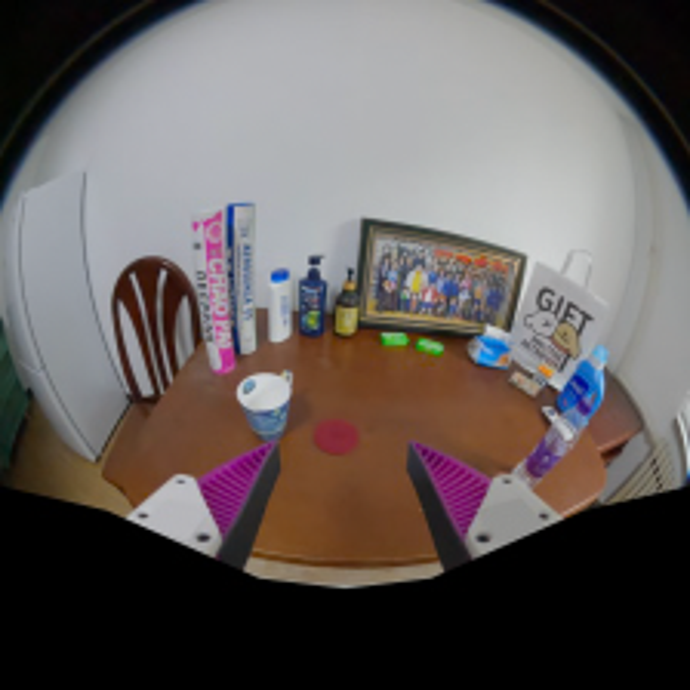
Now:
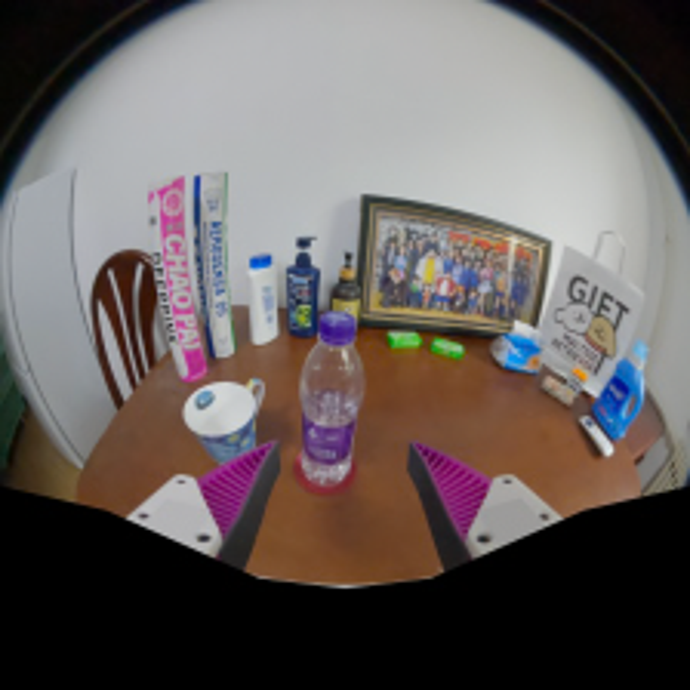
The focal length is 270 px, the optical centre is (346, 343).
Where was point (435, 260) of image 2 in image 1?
[422, 273]
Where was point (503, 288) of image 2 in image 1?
[480, 296]
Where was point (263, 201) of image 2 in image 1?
[276, 219]
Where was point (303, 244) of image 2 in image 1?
[314, 262]
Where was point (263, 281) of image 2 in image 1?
[281, 292]
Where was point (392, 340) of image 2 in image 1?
[384, 339]
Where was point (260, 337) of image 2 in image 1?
[277, 336]
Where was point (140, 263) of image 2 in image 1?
[162, 269]
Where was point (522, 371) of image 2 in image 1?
[493, 367]
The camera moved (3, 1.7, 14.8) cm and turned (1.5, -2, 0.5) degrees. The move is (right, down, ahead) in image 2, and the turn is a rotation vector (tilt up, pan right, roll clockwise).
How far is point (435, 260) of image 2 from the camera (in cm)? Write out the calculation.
Same point in image 1: (422, 273)
Lens distortion: too large to triangulate
Depth by eye ≈ 66.3 cm
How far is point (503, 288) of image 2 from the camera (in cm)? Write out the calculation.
Same point in image 1: (480, 296)
Lens distortion: too large to triangulate
Depth by eye ≈ 69.2 cm
